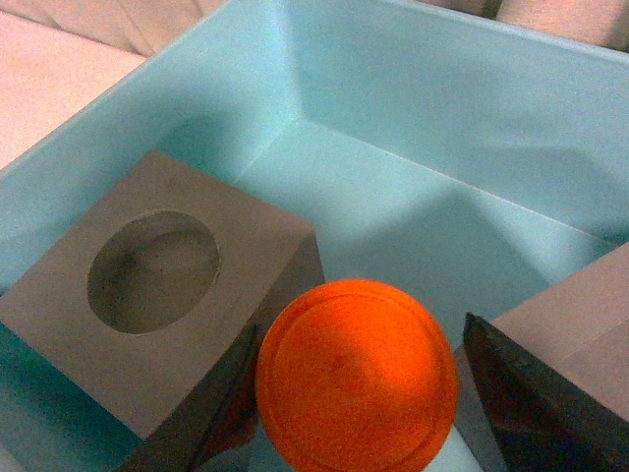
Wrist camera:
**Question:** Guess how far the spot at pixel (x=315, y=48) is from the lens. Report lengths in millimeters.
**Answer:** 250 mm

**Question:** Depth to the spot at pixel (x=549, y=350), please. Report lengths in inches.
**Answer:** 4.8 in

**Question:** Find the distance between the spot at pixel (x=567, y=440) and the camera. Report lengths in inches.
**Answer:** 2.6 in

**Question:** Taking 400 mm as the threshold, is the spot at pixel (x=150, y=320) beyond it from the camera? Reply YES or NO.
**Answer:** NO

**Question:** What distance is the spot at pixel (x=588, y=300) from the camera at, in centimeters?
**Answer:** 13.1 cm

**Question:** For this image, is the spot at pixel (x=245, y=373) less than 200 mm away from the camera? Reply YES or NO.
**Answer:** YES

